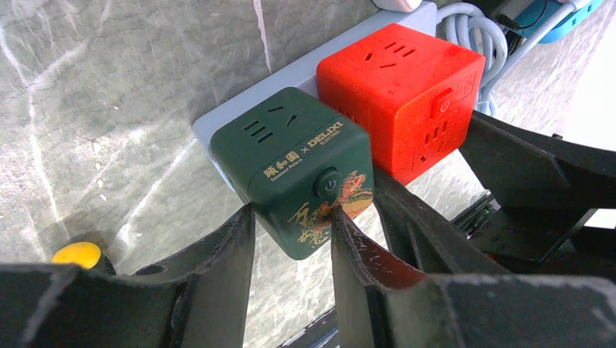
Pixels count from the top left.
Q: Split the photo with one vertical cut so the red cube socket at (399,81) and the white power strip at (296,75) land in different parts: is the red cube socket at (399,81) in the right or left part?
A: right
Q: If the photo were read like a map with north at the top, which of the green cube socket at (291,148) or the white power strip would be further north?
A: the white power strip
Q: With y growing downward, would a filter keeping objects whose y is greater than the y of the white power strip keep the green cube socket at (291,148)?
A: yes
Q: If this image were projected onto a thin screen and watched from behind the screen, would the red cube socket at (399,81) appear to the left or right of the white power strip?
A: left
